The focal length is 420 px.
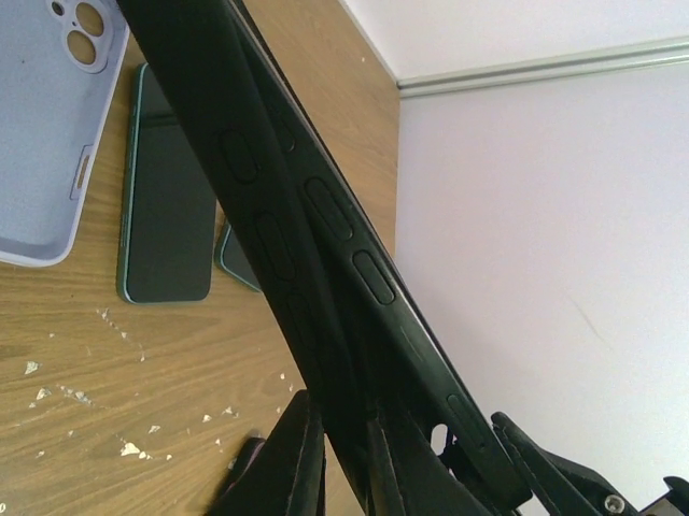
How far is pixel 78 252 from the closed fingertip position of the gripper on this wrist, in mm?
192

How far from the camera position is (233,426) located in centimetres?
34.2

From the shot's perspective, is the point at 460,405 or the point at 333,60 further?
the point at 333,60

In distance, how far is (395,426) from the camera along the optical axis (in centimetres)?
7.1

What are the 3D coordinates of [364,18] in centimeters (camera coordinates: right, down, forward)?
(3.1, -34.7, 59.6)

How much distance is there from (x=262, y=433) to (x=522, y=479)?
0.321m

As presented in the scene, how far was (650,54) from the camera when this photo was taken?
632 millimetres

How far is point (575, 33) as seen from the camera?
616 mm

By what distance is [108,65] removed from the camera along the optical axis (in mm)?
227

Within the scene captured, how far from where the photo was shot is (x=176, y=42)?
0.057 metres

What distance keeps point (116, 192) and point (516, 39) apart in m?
0.634

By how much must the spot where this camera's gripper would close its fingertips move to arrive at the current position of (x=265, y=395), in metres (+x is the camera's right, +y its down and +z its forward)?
(-0.071, 0.086, 0.288)

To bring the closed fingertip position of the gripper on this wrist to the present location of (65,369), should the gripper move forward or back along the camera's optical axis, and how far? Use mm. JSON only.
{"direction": "forward", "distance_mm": 121}

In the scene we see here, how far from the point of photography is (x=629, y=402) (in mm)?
636

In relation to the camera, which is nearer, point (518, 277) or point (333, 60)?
point (333, 60)

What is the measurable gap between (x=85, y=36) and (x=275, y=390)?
0.308 meters

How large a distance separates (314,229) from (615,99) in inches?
30.55

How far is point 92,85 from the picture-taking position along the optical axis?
0.221 m

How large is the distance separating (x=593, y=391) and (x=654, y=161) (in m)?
0.367

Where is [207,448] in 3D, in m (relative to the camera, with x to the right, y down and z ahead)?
(-0.102, 0.140, 0.315)

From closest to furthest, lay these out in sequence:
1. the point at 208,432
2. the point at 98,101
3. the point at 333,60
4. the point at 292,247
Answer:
the point at 292,247
the point at 98,101
the point at 208,432
the point at 333,60

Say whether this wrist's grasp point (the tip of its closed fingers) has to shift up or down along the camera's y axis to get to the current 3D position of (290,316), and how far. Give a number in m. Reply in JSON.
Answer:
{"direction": "up", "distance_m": 0.025}

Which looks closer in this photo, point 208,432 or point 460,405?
point 460,405

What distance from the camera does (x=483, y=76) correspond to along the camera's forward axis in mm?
729

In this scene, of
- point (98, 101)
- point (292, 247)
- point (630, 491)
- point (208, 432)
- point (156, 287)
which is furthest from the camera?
point (630, 491)

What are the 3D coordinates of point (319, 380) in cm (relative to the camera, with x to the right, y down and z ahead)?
(-0.4, 2.2, 7.8)

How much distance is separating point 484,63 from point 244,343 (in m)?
0.630
